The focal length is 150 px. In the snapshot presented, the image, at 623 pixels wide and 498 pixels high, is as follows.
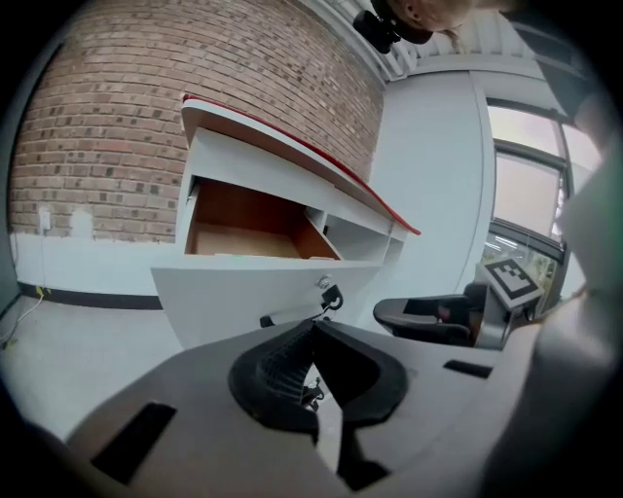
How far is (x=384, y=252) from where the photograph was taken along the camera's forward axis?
0.73 metres

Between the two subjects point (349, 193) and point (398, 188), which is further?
point (398, 188)

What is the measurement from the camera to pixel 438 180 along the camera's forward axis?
36.23 inches

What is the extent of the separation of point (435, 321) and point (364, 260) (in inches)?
29.35

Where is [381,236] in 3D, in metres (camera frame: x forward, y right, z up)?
(0.752, 0.388, 0.060)

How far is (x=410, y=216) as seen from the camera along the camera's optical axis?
111.0 centimetres

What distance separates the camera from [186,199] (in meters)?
0.19

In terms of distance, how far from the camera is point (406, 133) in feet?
3.58

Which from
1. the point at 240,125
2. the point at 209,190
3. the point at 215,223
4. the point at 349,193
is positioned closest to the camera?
the point at 240,125

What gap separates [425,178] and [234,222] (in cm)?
145.9

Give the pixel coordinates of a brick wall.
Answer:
(117, 106)

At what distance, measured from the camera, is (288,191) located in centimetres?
29.7

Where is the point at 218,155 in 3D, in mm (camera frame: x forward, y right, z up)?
(194, -150, 153)

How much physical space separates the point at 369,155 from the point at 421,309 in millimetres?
1650

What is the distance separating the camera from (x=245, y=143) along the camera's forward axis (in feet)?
0.70

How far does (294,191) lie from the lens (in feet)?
1.00

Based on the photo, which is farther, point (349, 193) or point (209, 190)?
point (349, 193)

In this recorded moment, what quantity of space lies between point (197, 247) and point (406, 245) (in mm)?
1369
